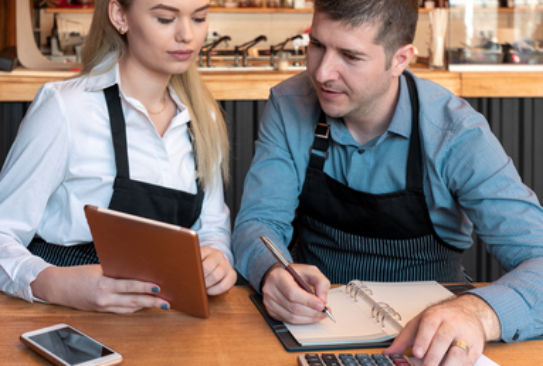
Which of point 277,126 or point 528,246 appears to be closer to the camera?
point 528,246

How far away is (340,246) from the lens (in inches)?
68.6

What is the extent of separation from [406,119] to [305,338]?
660 mm

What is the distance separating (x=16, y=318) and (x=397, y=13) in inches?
35.8

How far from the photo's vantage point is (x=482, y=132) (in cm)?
157

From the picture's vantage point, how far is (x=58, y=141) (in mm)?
1548

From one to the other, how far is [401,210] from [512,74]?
1.78 m

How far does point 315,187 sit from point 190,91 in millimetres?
345

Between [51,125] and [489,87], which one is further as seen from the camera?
[489,87]

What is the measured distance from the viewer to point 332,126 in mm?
1708

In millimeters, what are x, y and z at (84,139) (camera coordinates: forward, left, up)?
(1576, 373, 87)

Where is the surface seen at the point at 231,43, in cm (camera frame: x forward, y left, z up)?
(659, 33, 117)

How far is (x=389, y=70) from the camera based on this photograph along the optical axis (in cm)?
160

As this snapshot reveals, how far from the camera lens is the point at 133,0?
5.19ft

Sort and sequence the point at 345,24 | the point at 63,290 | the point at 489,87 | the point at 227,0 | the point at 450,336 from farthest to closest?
the point at 227,0 → the point at 489,87 → the point at 345,24 → the point at 63,290 → the point at 450,336

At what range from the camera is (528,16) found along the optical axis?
10.8ft

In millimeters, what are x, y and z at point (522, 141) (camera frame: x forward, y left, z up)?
(3270, -1059, 176)

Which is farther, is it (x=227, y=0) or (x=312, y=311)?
(x=227, y=0)

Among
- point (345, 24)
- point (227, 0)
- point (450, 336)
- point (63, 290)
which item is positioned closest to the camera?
point (450, 336)

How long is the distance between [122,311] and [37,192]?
41 cm

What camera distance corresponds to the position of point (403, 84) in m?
1.68

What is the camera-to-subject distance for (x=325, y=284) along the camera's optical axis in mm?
1212

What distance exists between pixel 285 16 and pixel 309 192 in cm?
505
